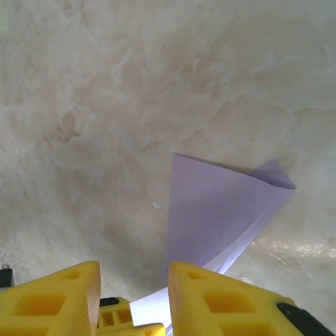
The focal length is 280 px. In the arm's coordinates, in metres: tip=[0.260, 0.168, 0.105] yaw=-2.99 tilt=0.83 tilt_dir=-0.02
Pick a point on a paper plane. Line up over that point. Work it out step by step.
Paper plane: at (217, 211)
Going straight down, the gripper lands at: (257, 196)
Error right in the image: about -0.023 m
Error up in the image: about -0.018 m
Image right, in the arm's axes = (cos(yaw), sin(yaw)) = (cos(-2.99), sin(-2.99)) = (-0.989, -0.151)
Image up, in the arm's axes = (-sin(yaw), cos(yaw)) = (0.151, -0.989)
Move = error right * image right + error up * image up = -0.023 * (-0.989, -0.151) + (-0.018) * (0.151, -0.989) = (0.020, 0.021) m
Goal = tip + move = (0.260, 0.168) + (0.020, 0.021) = (0.280, 0.189) m
Distance to move = sqrt(0.020^2 + 0.021^2) = 0.029 m
Already lined up (within 0.02 m)? 0.029 >= 0.02, so no
